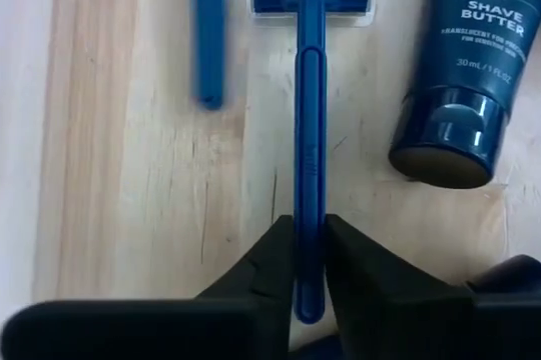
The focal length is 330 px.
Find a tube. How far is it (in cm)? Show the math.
Position in the image: (480, 34)
Endpoints: (415, 72), (513, 99)
Apparent size = √((513 − 415)² + (99 − 72)²) = 102 px
True size ≈ 2.8 cm
Depth = focal length × true size / apparent size = 330 × 2.8 / 102 = 9.1 cm
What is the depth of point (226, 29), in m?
0.12
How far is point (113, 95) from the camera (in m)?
0.11
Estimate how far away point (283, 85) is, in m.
0.11
